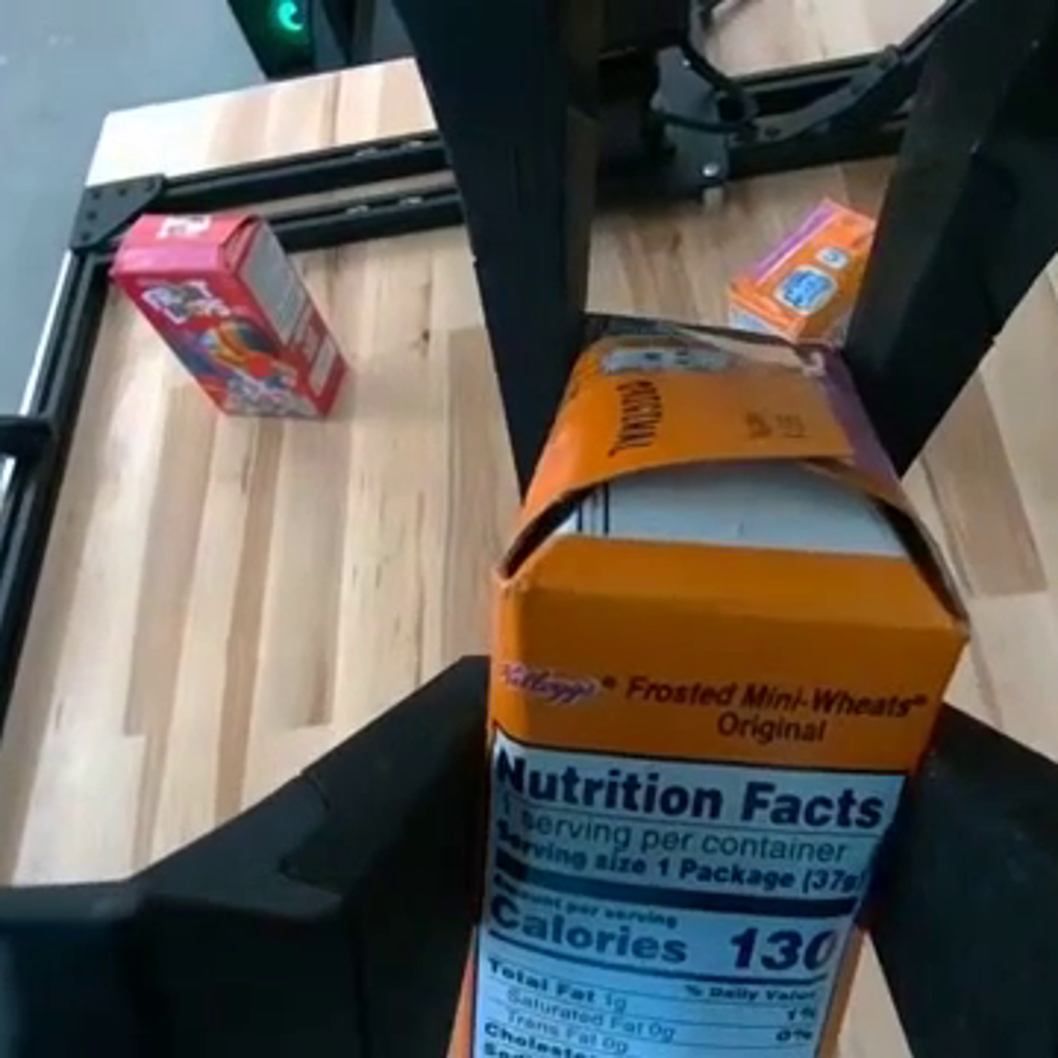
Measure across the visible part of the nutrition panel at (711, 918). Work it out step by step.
Actual span ≈ 3.4 cm
Edge pixels: (485, 893), (853, 934)
Span in the image = √((853 − 485)² + (934 − 893)²) = 370 px
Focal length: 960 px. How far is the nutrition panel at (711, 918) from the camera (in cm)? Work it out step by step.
Distance = focal length × actual span / span in the image = 960 × 3.4 / 370 = 8.8 cm
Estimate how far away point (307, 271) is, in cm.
63.5
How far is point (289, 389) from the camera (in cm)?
55.0
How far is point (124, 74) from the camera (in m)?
2.35
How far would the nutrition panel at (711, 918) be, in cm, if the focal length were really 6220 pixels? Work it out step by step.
Distance = focal length × actual span / span in the image = 6220 × 3.4 / 370 = 57.2 cm
